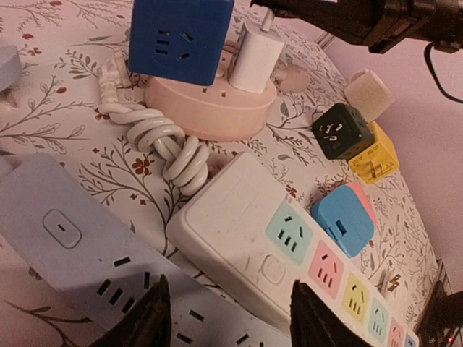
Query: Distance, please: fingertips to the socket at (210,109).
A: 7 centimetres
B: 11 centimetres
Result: B
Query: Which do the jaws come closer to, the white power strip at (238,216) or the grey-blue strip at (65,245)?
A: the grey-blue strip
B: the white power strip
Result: B
